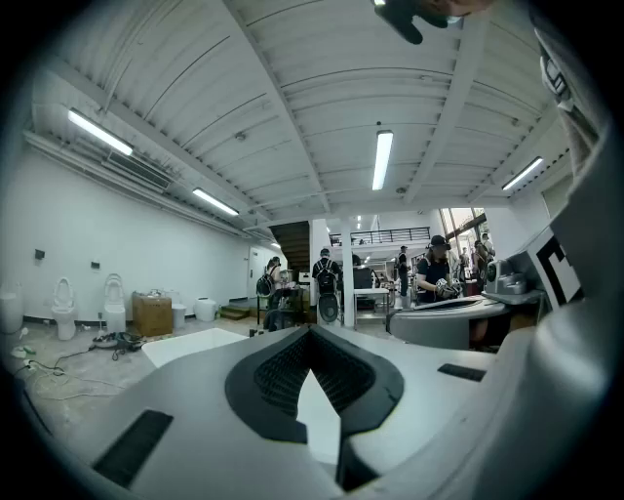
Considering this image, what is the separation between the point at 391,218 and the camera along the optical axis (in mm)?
5625

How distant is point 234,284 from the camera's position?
4332 millimetres

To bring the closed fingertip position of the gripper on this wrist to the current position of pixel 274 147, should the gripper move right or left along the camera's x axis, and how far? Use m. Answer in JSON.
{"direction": "left", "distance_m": 0.540}

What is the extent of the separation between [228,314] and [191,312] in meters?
0.92

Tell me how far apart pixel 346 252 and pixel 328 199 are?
4.209ft

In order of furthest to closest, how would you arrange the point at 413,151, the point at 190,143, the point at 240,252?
the point at 240,252 > the point at 413,151 > the point at 190,143

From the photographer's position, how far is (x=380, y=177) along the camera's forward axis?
6.530 ft

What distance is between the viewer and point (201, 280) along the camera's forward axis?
10.472 feet

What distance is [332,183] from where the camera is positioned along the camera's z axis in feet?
8.78

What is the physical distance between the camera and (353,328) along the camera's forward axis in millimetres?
2741

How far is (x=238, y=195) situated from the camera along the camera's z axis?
2705 mm

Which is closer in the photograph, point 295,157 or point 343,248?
point 295,157

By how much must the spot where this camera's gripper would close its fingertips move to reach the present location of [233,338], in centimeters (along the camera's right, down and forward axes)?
(-64.8, 66.9, 90.2)

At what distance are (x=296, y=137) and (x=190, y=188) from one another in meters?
2.41

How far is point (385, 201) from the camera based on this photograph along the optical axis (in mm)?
3225

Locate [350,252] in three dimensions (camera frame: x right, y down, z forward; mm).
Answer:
(841, 58, 3173)

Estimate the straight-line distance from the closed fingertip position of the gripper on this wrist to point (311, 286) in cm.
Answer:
352.5

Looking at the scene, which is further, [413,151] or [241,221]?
[241,221]

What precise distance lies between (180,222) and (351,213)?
13.254 ft

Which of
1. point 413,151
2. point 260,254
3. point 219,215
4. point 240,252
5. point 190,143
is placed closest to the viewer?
point 190,143

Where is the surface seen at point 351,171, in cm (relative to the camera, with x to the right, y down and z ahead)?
(68.0, -135.9, 233.3)

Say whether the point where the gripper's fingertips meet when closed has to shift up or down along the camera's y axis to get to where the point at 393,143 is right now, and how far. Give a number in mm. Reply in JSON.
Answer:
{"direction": "up", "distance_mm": 1559}

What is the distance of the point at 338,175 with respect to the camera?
2447 millimetres

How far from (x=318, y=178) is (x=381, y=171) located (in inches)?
40.37

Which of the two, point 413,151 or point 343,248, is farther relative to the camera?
point 343,248

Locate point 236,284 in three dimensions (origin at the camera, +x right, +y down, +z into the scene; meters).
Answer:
(-2.461, 1.135, 4.419)

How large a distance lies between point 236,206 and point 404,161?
143.39 inches
